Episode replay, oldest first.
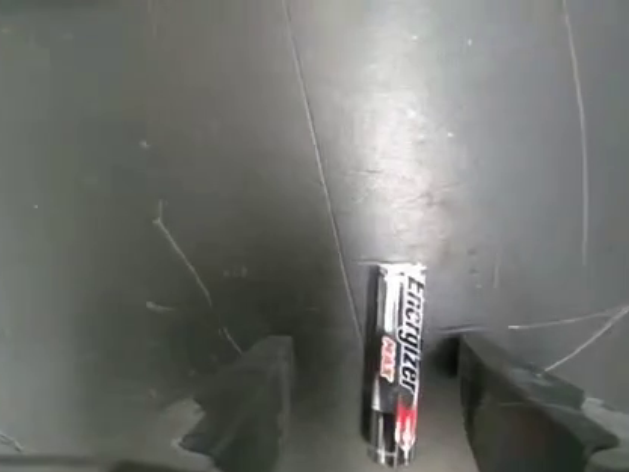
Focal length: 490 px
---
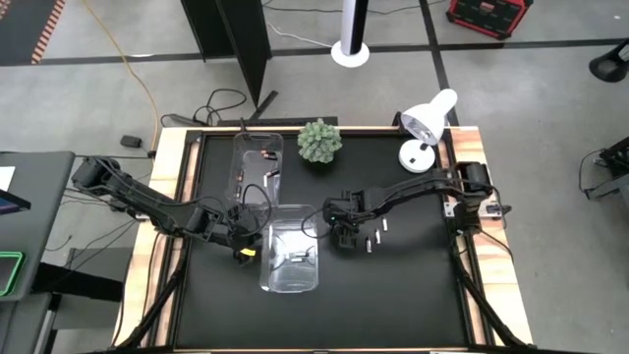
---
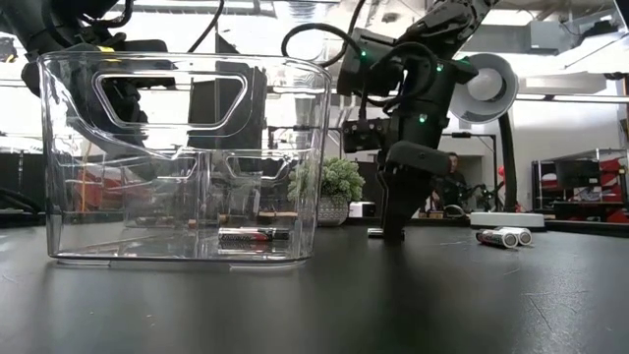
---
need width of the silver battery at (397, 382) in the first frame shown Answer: ~1.2 cm
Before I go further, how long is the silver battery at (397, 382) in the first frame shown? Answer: ~4.4 cm
